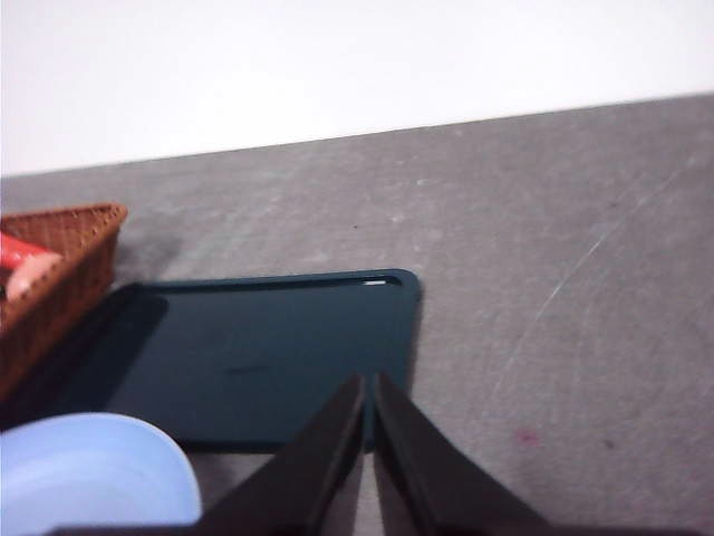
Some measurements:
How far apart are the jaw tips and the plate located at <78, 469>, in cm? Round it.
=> roughly 24 centimeters
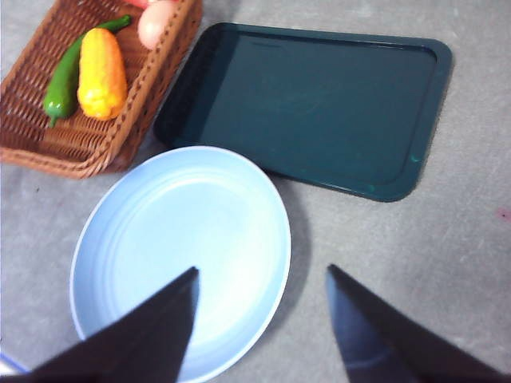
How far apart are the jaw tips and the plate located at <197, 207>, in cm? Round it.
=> roughly 22 centimeters
